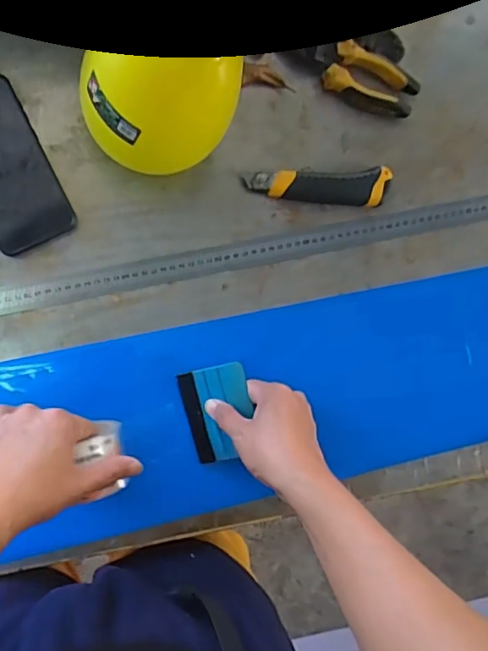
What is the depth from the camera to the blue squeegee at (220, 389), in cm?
53.9
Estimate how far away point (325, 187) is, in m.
0.55
